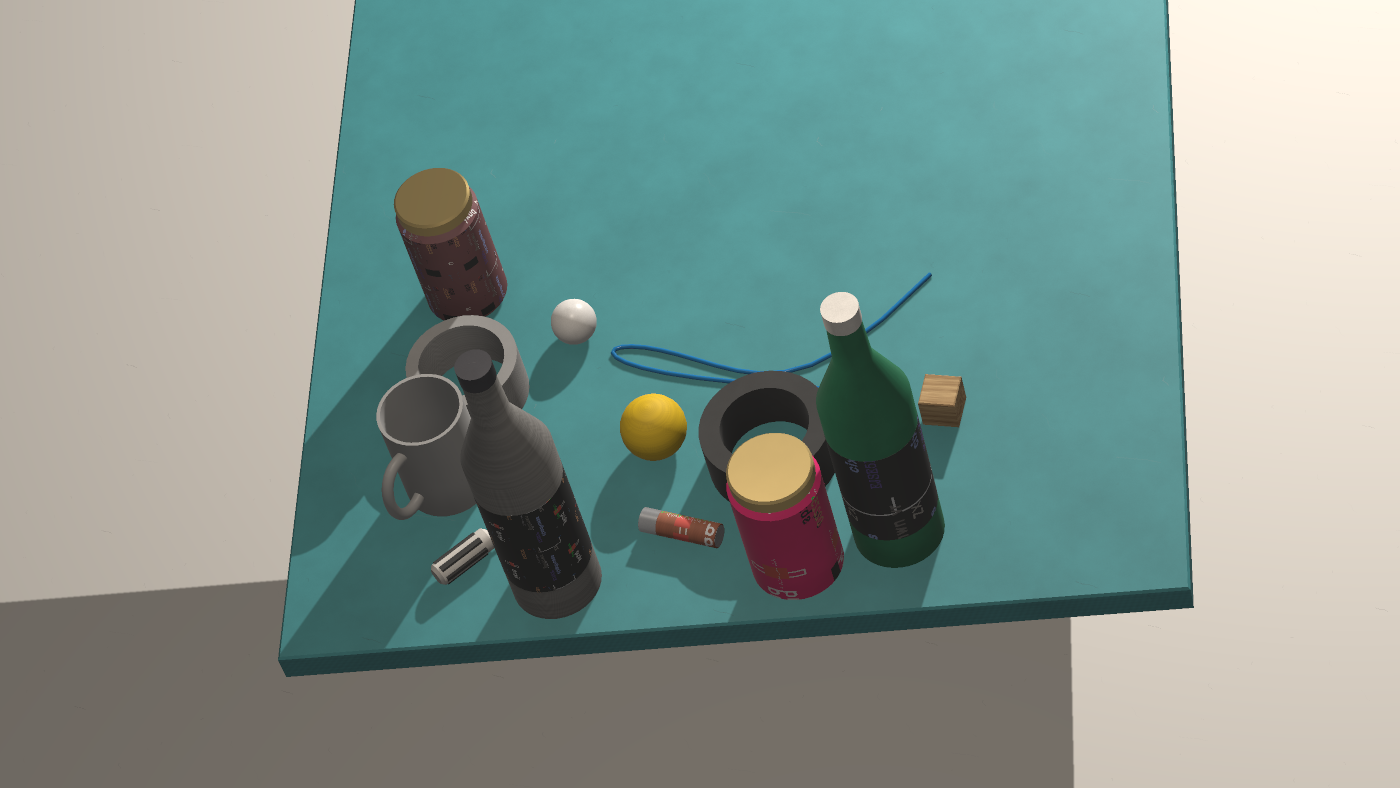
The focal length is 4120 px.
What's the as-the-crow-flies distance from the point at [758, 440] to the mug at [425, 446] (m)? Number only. 0.30
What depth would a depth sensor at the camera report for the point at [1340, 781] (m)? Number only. 4.06
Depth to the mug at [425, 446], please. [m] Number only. 3.42
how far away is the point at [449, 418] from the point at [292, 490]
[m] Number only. 1.05
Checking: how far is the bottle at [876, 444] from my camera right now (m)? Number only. 3.24
